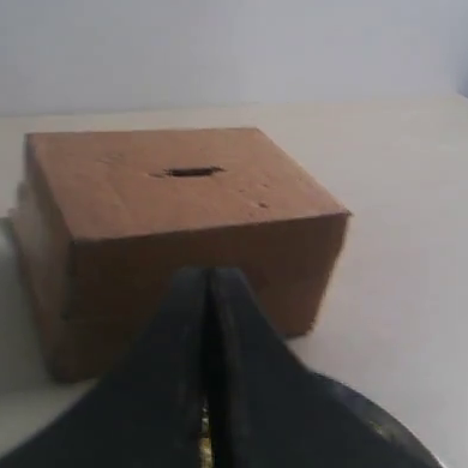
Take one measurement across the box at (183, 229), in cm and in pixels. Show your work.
Physical size ~ 22.1 cm
Edges: (22, 263), (334, 199)
Apparent size = sqrt((334 - 22)**2 + (263 - 199)**2) = 318 px
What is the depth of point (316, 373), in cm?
40.3
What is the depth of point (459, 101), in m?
1.027
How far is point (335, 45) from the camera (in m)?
0.853
